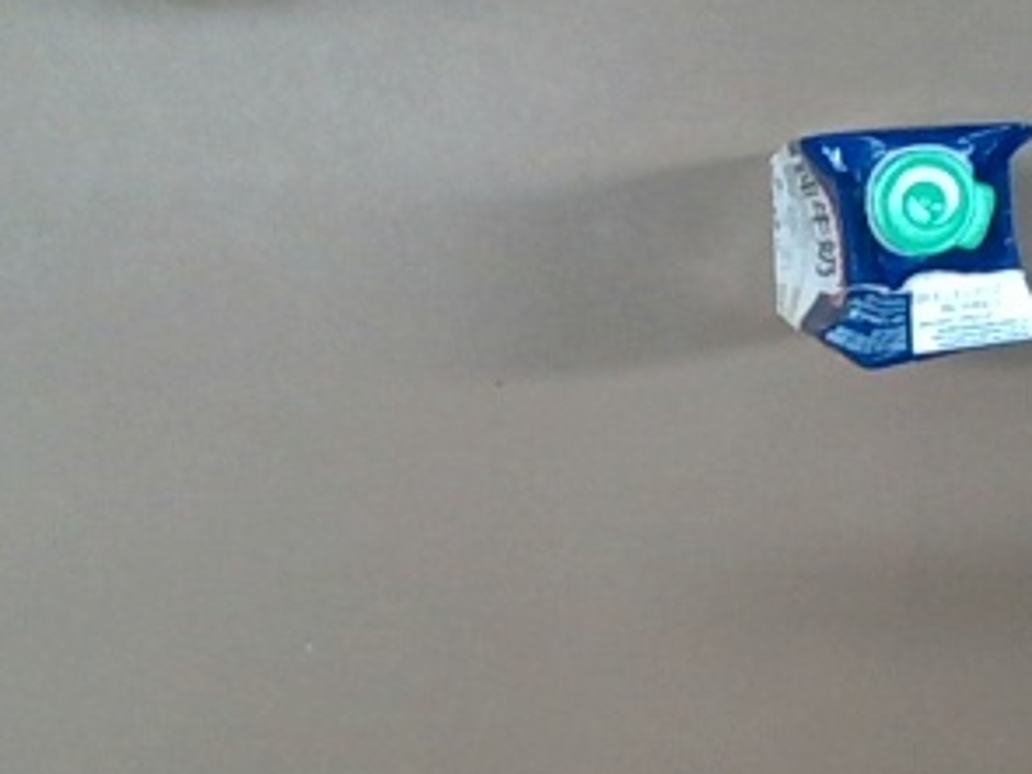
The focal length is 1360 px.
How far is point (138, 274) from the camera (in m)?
0.605
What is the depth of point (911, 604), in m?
0.634
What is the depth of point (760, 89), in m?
0.587
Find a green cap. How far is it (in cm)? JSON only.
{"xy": [928, 197], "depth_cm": 40.2}
